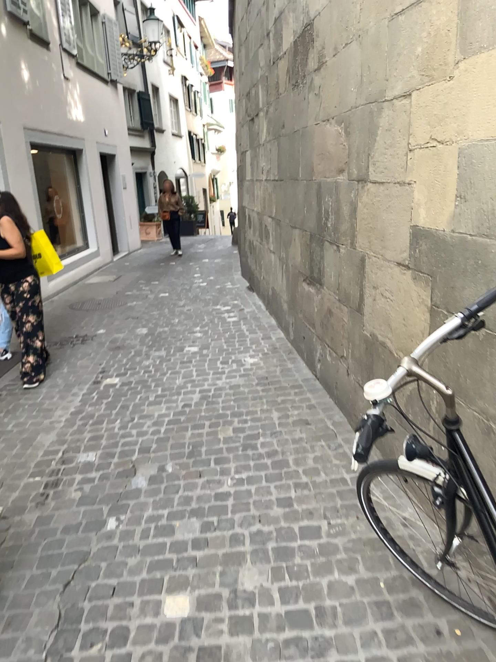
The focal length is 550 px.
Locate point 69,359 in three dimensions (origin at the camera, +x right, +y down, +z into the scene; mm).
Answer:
(-1565, 315, 4898)

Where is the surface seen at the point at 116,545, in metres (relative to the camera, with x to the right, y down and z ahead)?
(-0.56, 0.95, 2.36)

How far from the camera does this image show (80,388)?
13.9ft

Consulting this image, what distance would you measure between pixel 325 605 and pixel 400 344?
43.3 inches

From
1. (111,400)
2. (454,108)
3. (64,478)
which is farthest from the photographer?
(111,400)

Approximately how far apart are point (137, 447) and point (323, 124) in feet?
7.22

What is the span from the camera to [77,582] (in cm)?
218

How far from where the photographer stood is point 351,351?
3113mm

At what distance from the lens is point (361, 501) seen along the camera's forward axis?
1.81 m

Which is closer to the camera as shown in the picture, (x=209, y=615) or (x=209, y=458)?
(x=209, y=615)

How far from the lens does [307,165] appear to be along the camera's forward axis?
3779mm

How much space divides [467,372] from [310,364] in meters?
2.30

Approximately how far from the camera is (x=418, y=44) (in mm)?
2096

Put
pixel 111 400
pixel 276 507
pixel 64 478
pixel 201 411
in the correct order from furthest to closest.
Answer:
1. pixel 111 400
2. pixel 201 411
3. pixel 64 478
4. pixel 276 507

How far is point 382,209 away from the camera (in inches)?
101

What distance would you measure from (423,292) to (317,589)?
1.18 meters

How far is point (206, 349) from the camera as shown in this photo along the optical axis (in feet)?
15.9

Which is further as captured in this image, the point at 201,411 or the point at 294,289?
the point at 294,289

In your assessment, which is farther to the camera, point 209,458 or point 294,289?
point 294,289

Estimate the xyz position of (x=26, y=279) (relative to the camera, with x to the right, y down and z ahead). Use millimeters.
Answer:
(-1709, -343, 4285)

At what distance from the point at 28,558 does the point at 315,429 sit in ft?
5.32

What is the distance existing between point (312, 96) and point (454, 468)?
111 inches

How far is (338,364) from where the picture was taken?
11.0 ft
